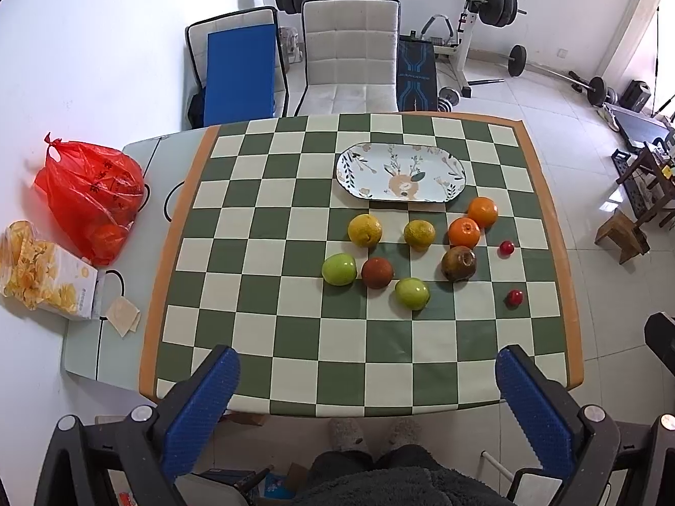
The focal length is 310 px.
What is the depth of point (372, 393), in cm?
48.0
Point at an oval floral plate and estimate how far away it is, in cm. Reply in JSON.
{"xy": [382, 172], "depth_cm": 65.7}
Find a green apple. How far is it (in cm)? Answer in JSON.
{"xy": [413, 292], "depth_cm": 51.3}
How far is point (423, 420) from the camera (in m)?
1.08
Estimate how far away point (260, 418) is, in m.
1.05
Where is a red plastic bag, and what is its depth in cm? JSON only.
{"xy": [107, 209], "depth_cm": 51.2}
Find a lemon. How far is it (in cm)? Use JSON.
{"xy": [364, 230], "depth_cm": 54.7}
